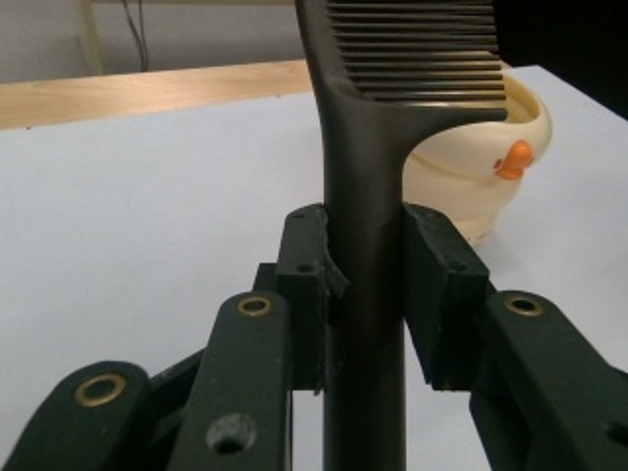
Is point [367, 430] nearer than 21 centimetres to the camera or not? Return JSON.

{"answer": true}

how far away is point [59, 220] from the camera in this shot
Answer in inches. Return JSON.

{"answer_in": 10.0}

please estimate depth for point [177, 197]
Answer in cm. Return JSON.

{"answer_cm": 28.4}

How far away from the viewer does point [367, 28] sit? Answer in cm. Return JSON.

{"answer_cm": 9.7}

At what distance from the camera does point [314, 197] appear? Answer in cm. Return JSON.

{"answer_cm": 30.7}

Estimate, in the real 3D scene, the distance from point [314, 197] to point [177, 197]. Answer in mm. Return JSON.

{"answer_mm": 94}

